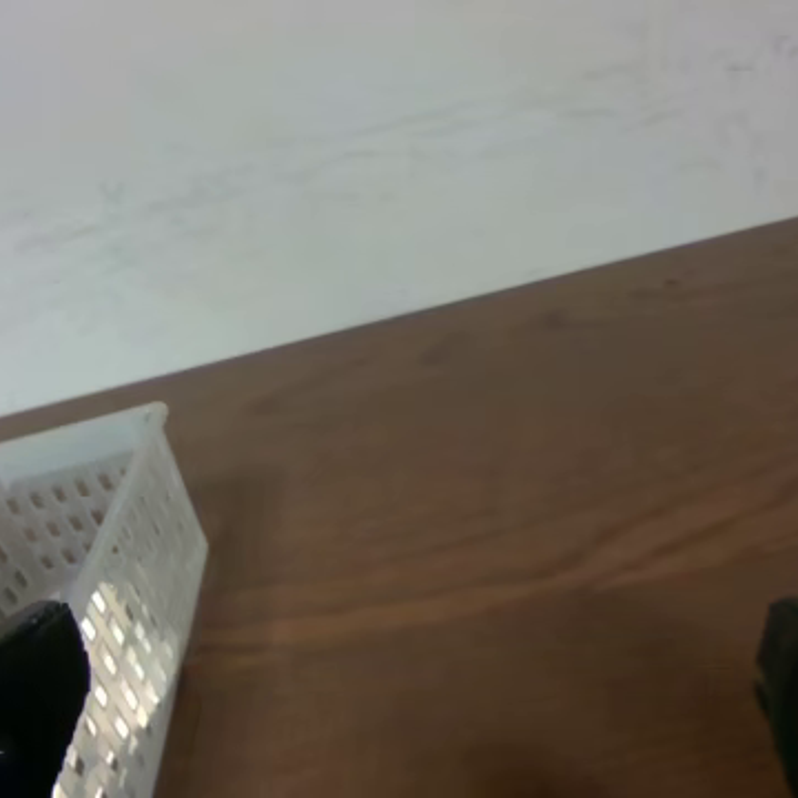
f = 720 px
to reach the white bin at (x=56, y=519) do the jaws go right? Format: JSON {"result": false}
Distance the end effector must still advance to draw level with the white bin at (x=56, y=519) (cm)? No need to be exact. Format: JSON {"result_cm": 26}
